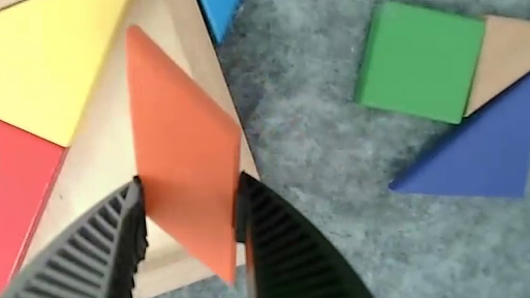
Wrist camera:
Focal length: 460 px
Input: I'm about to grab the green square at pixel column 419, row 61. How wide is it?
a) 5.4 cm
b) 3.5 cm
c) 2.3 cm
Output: b)
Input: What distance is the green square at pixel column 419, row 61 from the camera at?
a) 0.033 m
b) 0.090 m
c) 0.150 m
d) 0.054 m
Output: c)
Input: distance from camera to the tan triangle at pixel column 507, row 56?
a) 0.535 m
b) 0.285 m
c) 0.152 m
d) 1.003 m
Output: c)
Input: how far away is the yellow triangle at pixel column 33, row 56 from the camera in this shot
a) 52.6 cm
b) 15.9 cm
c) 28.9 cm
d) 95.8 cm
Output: b)
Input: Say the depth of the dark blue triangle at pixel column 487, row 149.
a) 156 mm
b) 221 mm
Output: a)
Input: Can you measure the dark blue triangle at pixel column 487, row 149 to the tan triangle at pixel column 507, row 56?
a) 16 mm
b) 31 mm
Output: b)
